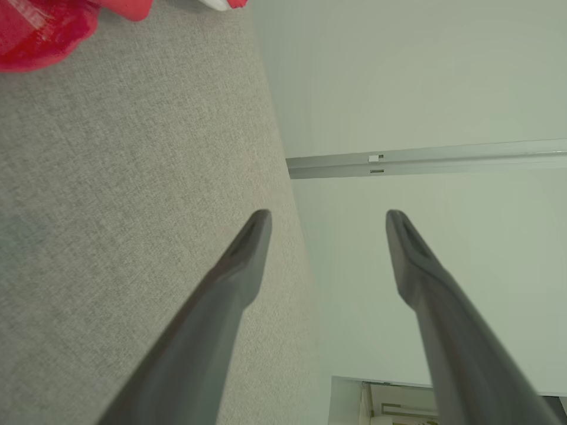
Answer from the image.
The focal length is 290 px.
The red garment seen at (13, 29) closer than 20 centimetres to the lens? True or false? true
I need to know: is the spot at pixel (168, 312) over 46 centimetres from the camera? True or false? false
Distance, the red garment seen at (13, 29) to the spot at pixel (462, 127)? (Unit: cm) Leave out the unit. 63.4
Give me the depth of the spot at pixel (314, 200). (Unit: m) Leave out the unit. 0.759
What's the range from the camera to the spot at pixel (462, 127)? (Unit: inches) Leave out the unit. 21.0
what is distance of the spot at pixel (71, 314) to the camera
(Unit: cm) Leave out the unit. 14.0
